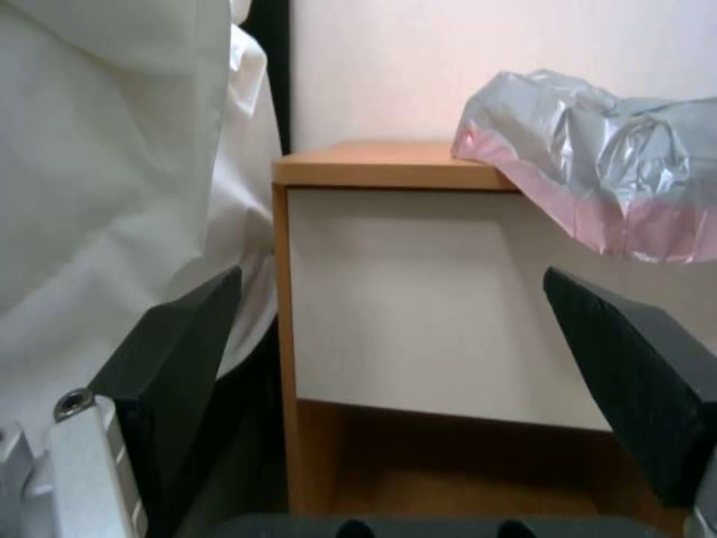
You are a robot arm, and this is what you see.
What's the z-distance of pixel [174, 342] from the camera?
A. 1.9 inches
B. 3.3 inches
B

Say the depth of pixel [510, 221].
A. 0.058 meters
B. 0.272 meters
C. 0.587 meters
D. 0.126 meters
B

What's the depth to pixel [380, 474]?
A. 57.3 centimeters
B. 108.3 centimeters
A

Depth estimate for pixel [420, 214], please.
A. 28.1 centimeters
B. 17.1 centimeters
A

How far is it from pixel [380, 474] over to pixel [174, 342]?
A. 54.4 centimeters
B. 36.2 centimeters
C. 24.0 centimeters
A

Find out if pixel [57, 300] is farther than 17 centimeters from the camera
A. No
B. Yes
A

